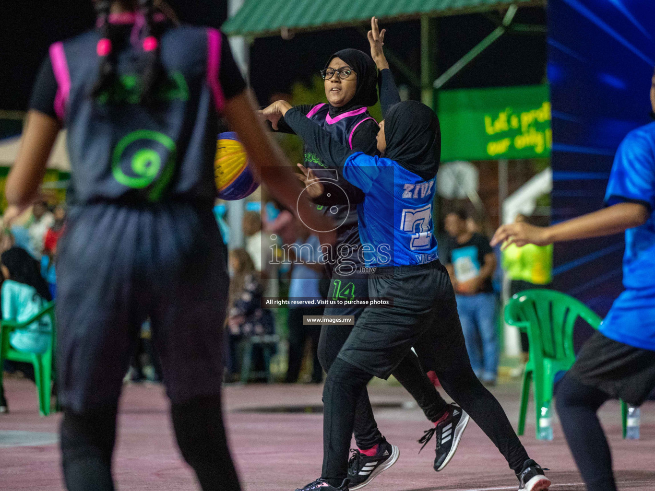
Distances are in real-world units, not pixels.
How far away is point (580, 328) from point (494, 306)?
2.26m

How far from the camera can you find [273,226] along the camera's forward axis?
11461 mm

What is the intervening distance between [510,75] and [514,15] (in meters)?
3.63

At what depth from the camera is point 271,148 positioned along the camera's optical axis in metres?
3.07

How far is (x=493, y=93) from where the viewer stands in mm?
11930

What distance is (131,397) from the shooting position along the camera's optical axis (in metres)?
11.6

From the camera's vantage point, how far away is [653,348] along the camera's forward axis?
348cm

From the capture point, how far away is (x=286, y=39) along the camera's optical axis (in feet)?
49.0

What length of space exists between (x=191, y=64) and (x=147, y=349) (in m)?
10.8

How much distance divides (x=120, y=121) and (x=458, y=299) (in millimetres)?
10009

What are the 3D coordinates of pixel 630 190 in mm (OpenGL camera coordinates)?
(1069, 195, -3508)

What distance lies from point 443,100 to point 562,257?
2.94 metres

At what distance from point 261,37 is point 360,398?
886cm

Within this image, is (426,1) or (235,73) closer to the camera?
(235,73)

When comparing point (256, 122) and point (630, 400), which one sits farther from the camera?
point (630, 400)

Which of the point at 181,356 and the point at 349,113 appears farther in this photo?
the point at 349,113

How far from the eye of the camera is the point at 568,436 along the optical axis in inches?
143

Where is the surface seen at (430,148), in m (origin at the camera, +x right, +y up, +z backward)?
(0.48, 0.45, -4.66)

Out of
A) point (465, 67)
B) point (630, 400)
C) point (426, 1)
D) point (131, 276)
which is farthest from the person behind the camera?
point (465, 67)

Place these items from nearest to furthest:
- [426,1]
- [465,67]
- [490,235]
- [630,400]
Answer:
1. [630,400]
2. [426,1]
3. [465,67]
4. [490,235]

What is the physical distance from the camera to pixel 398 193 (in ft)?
15.1

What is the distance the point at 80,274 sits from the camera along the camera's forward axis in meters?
2.82

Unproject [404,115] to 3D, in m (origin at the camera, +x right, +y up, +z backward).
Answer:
(0.35, 0.60, -4.60)
